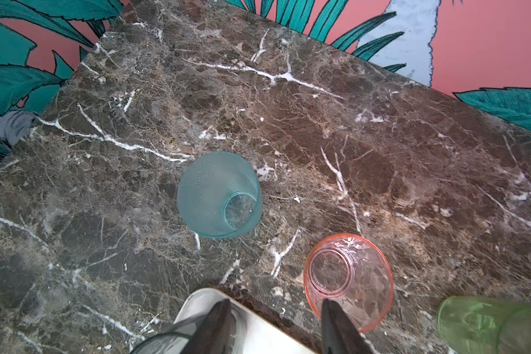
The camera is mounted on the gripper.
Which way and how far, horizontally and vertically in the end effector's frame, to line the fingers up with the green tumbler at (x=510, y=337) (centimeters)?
right 20.8, then down 10.0

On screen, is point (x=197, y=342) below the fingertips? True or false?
True

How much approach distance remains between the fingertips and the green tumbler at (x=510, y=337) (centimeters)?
4.6

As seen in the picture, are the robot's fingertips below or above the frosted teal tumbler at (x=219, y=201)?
Below

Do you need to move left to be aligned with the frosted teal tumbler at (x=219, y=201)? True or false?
True

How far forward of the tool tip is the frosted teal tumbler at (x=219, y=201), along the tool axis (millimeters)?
112

